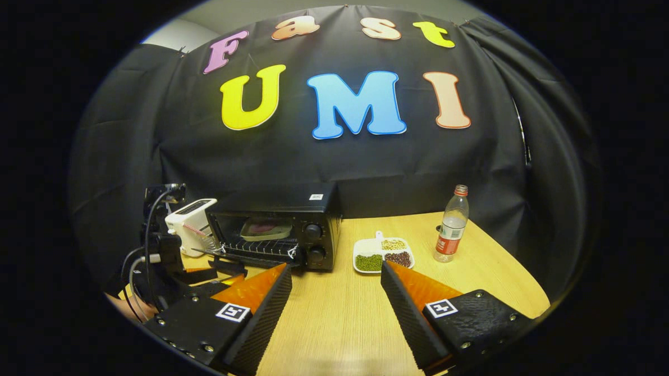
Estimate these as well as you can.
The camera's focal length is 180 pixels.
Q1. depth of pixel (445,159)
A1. approximately 58.8 centimetres

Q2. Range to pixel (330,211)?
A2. approximately 40.7 centimetres

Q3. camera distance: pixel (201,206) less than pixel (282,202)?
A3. no

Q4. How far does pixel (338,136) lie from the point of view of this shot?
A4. approximately 61.8 centimetres

